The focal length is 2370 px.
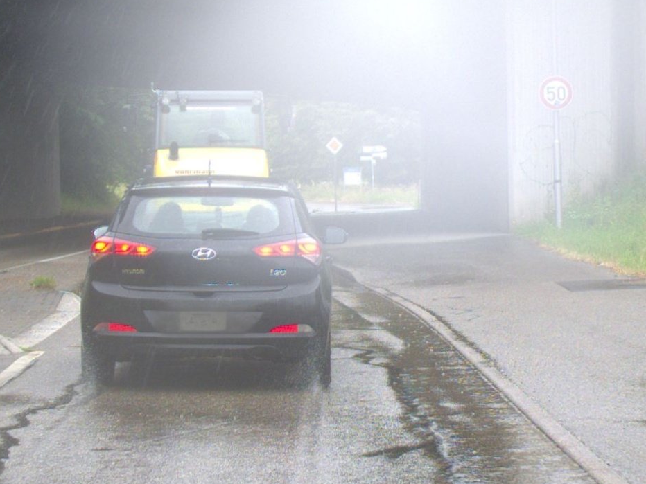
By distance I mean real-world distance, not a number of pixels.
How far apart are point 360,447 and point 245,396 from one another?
276 centimetres

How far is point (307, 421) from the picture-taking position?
51.1ft

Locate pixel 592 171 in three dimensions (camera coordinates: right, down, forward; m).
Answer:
(5.47, -1.42, 48.21)

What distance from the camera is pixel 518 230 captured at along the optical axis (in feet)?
156

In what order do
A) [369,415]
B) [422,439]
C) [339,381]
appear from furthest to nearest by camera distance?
[339,381] > [369,415] > [422,439]

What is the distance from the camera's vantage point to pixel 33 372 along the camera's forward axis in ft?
57.1

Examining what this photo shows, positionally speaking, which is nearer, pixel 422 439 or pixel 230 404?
pixel 422 439

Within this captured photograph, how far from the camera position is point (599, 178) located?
48344 mm

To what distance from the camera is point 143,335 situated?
15579 millimetres

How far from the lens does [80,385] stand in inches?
644

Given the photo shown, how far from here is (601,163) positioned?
1903 inches

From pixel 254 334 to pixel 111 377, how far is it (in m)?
1.00

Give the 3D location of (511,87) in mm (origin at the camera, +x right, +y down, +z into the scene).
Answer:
(4228, -3440, 53386)

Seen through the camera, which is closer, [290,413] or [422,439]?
[422,439]

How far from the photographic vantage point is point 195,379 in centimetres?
1558

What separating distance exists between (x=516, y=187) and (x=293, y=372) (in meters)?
36.7

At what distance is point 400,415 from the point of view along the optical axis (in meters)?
14.8

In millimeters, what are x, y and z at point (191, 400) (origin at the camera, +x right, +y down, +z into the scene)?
(-864, 1034, 15597)

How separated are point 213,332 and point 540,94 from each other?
1277 inches

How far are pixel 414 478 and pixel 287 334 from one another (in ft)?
11.9

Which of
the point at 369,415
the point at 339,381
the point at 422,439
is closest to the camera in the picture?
the point at 422,439

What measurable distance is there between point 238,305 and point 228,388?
555 mm
